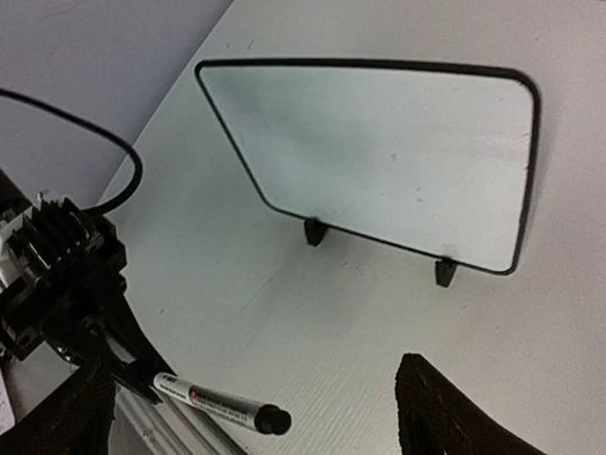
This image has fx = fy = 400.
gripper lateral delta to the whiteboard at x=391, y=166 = 10.6 cm to the right
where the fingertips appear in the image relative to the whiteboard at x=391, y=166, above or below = below
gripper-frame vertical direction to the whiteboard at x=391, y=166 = down
